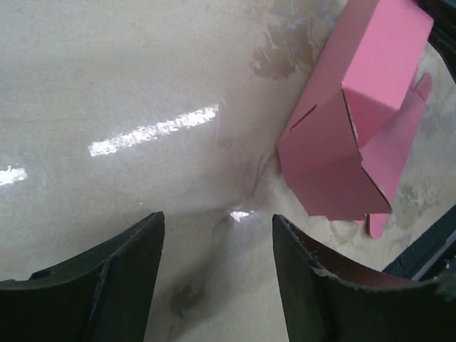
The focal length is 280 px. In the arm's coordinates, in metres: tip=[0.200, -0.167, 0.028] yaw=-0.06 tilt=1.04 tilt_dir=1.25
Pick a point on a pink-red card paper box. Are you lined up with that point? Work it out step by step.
Pink-red card paper box: at (343, 127)
Where the gripper would land if lowered straight down: (205, 218)
Gap right in the image ≈ 0.029 m
Gap up in the image ≈ 0.037 m
Image right, in the arm's axes = (cos(yaw), sin(yaw)) = (cos(-0.06), sin(-0.06)) = (0.998, -0.060)
Image up, in the arm's axes = (-sin(yaw), cos(yaw)) = (0.060, 0.998)
Move = gap right · image right + gap up · image up = 0.029 · (0.998, -0.060) + 0.037 · (0.060, 0.998) = (0.031, 0.035) m
New position = tip + move = (0.200, -0.167) + (0.031, 0.035) = (0.231, -0.132) m
Length of the move = √(0.031² + 0.035²) = 0.047 m
Lined up (within 0.02 m)? 0.047 ≥ 0.02, so no
